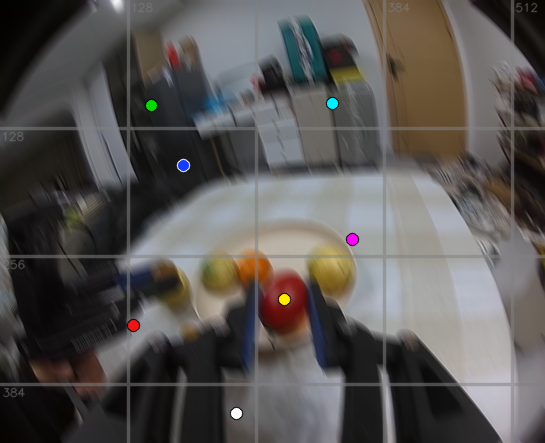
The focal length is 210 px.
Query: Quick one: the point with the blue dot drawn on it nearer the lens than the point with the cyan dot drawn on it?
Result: No
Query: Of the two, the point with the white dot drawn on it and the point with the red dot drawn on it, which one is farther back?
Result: The point with the red dot drawn on it
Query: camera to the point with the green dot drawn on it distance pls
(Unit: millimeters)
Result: 2004 mm
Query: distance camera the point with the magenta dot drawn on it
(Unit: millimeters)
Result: 305 mm
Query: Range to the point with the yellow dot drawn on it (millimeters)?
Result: 109 mm
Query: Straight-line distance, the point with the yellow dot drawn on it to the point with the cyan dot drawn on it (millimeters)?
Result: 2039 mm
